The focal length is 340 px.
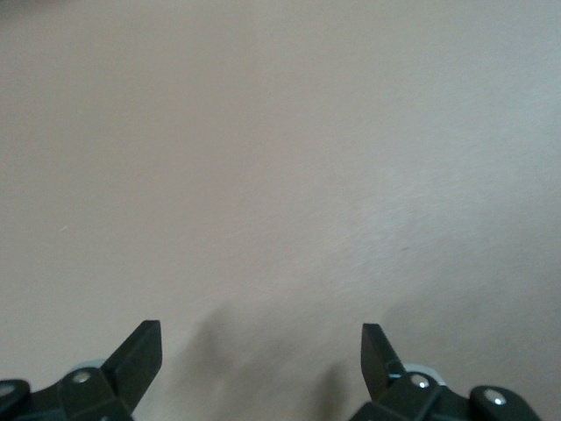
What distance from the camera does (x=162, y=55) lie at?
0.270 m

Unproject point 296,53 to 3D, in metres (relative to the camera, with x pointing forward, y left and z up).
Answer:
(0.270, -0.011, 0.129)

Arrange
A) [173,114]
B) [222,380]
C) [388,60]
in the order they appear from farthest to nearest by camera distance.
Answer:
[388,60]
[173,114]
[222,380]

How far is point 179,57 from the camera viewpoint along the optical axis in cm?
26.9

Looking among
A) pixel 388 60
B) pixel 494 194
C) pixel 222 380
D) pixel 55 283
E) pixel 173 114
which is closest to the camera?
pixel 222 380

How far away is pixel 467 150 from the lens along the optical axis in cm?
22.9

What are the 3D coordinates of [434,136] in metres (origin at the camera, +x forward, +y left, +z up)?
(0.234, -0.104, 0.054)

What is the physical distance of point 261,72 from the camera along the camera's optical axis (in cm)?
26.1

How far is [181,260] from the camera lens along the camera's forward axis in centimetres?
19.7

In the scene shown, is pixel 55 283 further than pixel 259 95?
No

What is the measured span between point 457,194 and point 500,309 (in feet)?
0.235

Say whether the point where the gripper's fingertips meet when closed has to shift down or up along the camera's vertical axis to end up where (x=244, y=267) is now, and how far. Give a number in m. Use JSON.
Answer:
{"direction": "up", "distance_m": 0.032}

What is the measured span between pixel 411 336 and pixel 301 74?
0.647 ft

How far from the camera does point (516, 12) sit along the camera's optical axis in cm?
28.9

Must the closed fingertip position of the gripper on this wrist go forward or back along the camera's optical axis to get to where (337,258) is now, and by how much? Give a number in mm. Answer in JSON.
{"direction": "forward", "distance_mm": 32}

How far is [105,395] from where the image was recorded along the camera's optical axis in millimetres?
92

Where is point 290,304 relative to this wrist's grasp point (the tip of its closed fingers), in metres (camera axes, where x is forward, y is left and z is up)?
(0.021, -0.014, 0.013)

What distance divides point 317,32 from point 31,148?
0.764 feet

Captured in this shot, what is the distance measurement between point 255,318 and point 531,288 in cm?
15.4

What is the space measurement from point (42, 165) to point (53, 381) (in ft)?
0.452

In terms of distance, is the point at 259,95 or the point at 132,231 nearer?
the point at 132,231

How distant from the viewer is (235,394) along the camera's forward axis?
167 mm

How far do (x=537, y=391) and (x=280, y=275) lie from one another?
14.0 cm

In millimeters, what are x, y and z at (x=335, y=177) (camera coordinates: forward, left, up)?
(220, -34, 24)

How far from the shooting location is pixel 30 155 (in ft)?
0.753

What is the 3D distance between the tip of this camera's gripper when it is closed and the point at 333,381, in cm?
4.2

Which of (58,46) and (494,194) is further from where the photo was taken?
(58,46)
